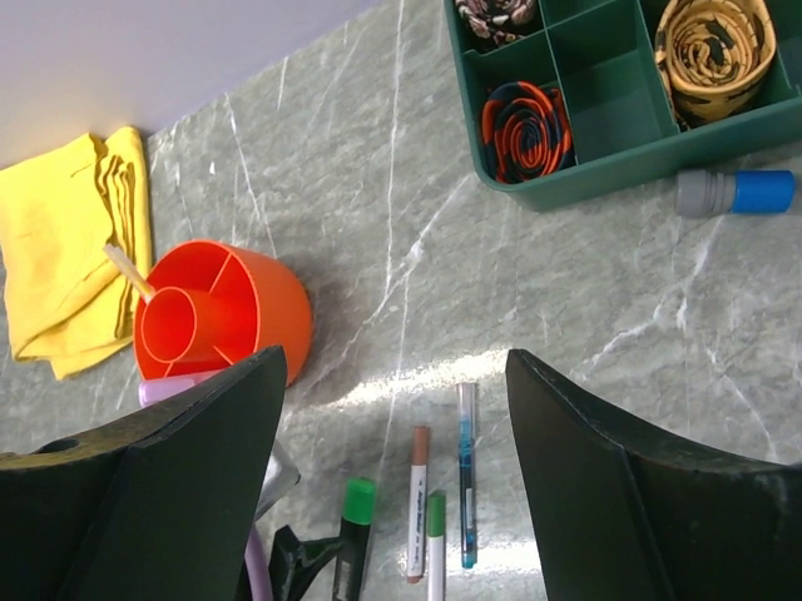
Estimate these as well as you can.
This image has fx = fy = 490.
Do I correct left or right to get aligned with the blue-capped pen at (466,391)?
=> right
my fingertips and the organiser at (592,49), less than 0.2 m apart? Reply YES or NO.
=> NO
From where this photo was taken, how far away is the blue-capped pen at (466,391), in m? No need to be exact.
=> 0.40 m
